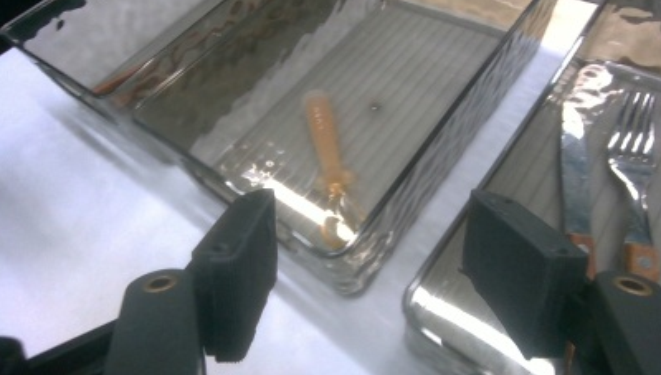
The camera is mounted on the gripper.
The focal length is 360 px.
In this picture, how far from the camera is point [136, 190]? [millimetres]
Approximately 277 millimetres.
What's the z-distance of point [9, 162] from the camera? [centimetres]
Point [9, 162] sits about 31.4 centimetres away.
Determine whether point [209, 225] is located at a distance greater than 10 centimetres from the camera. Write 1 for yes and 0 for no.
1
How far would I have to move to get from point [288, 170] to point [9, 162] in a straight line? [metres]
Somewhere around 0.253 metres.
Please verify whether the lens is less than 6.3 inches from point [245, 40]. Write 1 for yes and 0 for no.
0
